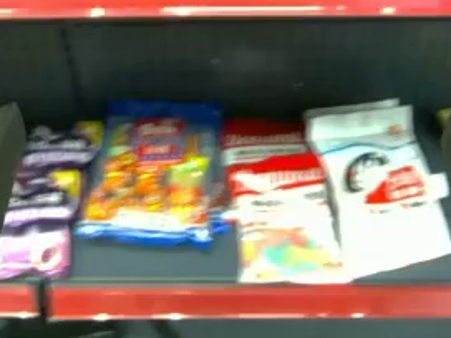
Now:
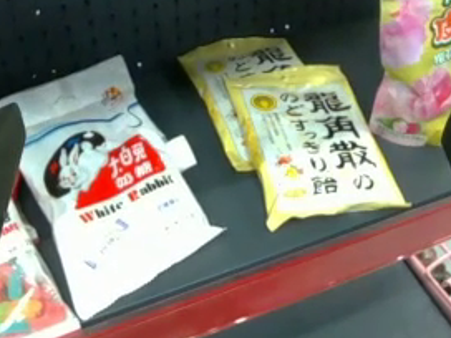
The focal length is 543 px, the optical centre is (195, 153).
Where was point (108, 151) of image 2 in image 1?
[389, 171]
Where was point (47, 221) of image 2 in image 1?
[338, 205]
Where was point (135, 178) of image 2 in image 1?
[406, 194]
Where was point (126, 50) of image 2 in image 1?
[403, 96]
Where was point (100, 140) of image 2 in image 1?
[385, 161]
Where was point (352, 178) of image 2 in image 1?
out of view
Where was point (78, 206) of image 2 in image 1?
[365, 202]
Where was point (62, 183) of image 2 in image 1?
[356, 184]
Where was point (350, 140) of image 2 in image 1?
out of view
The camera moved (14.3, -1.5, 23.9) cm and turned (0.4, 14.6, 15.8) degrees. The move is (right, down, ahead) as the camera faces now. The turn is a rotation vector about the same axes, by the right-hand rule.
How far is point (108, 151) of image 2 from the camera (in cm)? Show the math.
Match in image 1: (389, 171)
Lens distortion: small
Corrected for the turn = (389, 171) rotated by (-0.4, -14.6, -15.8) degrees = (243, 141)
Shift in x = 243 - 108 = 135 px
Pixels from centre = 243 - 195 = 48 px
Depth = (focal length · move right - pixels from centre · move ahead) / shift = (543 · 14.3 - 48 · 23.9) / 135 = (7764.9 - 1147.2) / 135 = 6617.7 / 135 = 49.0 cm
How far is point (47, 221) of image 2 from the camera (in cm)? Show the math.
Match in image 1: (338, 205)
Lens distortion: small
Corrected for the turn = (338, 205) rotated by (-0.4, -14.6, -15.8) degrees = (207, 186)
Shift in x = 207 - 47 = 160 px
Pixels from centre = 207 - 195 = 12 px
Depth = (focal length · move right - pixels from centre · move ahead) / shift = (543 · 14.3 - 12 · 23.9) / 160 = (7764.9 - 286.8) / 160 = 7478.1 / 160 = 46.7 cm
